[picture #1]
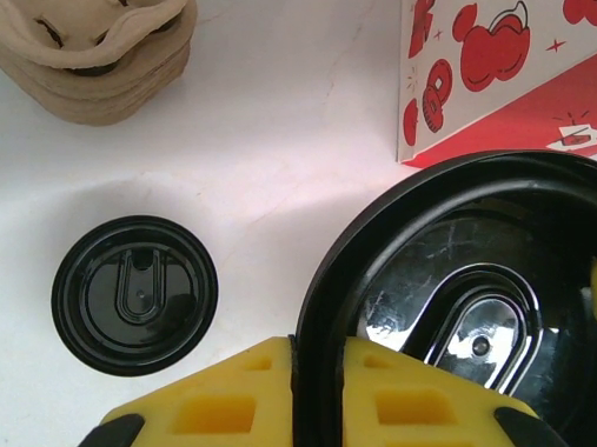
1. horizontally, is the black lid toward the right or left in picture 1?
left
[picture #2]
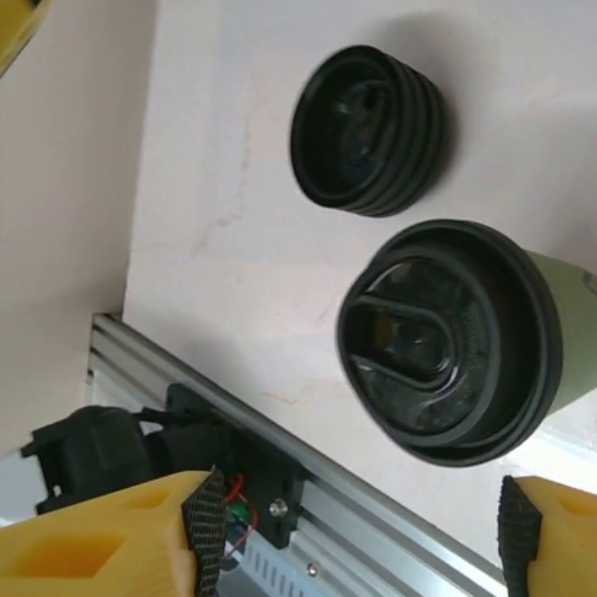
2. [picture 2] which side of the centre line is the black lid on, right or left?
right
